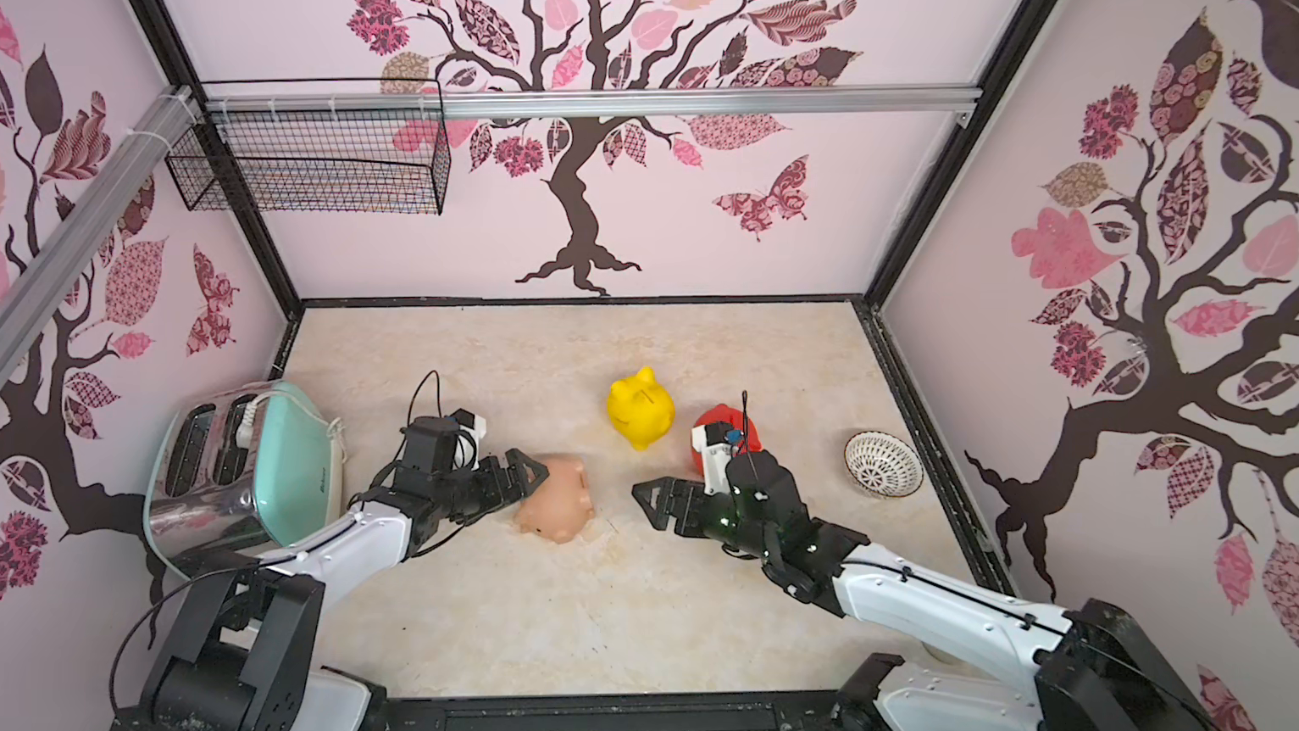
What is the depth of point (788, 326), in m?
1.205
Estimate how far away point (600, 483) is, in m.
0.994
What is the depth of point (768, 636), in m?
0.840
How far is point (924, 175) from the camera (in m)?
1.080
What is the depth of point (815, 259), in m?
1.234
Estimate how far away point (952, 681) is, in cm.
59.6
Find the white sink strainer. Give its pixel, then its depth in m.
(885, 464), 0.977 m
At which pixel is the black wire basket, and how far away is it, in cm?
(289, 164), 123.3 cm
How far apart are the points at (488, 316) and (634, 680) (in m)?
0.698
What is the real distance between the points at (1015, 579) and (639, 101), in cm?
92.6
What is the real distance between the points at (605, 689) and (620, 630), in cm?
7.6
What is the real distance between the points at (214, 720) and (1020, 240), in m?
1.112
